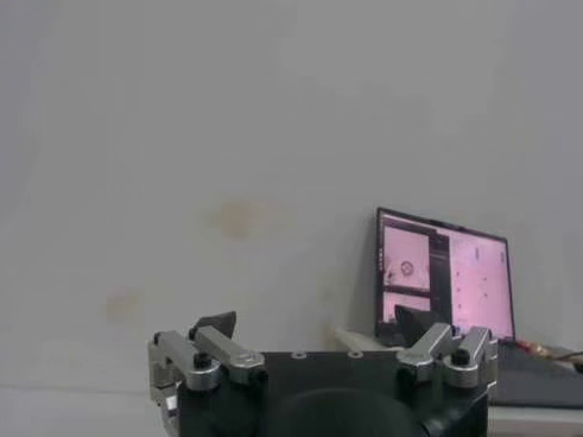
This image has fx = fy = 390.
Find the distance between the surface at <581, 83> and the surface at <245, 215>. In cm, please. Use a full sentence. The vector from the surface at <581, 83> to the surface at <245, 215> has a length of 95.6 cm.
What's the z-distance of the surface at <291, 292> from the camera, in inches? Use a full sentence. The camera is separated from the surface at <291, 292> by 29.6 in.
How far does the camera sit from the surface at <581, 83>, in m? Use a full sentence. The distance between the lens and the surface at <581, 83> is 1.009 m.
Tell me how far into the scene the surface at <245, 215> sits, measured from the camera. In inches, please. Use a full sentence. The surface at <245, 215> is at a depth of 28.6 in.
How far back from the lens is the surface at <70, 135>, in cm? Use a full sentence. From the lens, the surface at <70, 135> is about 63.5 cm away.
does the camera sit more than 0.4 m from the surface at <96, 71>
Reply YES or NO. YES
